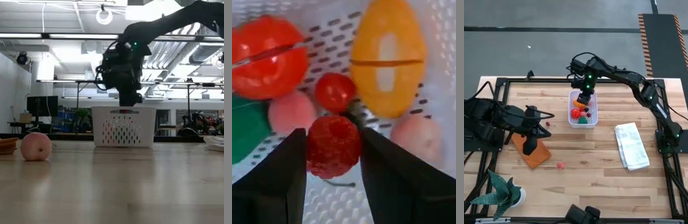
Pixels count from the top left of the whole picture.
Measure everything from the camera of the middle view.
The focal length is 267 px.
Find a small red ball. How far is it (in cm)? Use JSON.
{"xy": [334, 91], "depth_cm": 16.9}
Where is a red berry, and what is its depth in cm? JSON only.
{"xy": [331, 145], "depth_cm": 9.6}
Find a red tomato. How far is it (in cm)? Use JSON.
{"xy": [262, 56], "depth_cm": 15.0}
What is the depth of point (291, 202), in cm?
6.5
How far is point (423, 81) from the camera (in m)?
0.169
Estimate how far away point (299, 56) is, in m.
0.155
